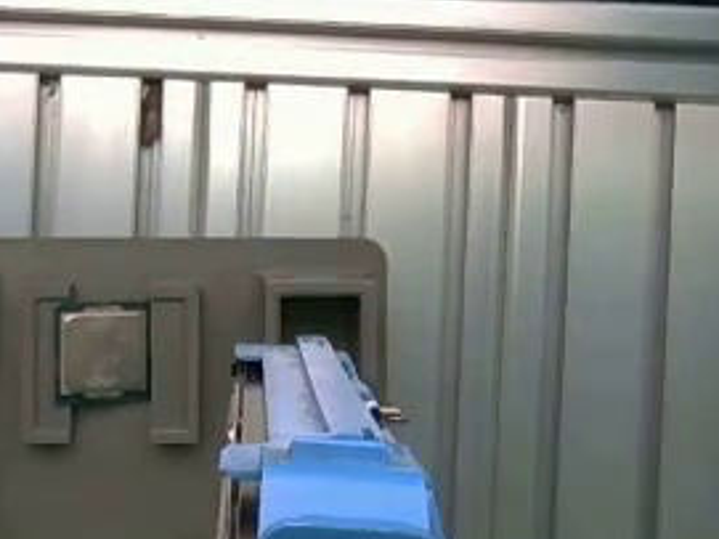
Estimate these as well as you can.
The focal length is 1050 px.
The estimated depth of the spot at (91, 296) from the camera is 0.389m.
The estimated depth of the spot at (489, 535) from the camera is 0.422m.
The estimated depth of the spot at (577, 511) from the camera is 0.426m.
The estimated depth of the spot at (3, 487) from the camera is 0.391m.
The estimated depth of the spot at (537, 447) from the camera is 0.423m.
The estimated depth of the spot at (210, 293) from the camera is 0.396m.
